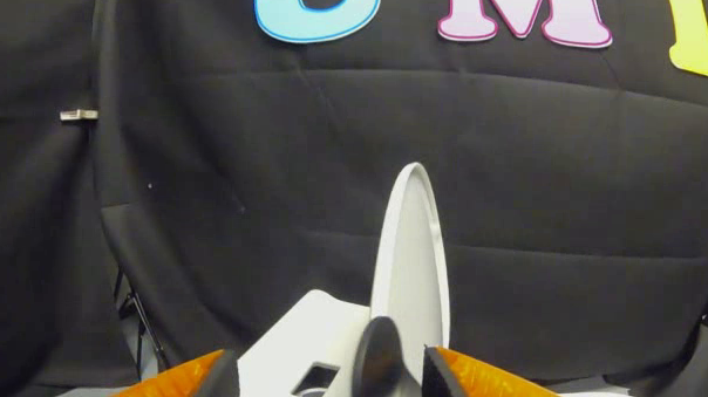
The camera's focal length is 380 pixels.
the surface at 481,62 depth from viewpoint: 657 millimetres
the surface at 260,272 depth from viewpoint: 908 millimetres
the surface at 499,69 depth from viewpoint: 651 millimetres
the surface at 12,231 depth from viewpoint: 730 millimetres
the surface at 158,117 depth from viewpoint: 875 millimetres
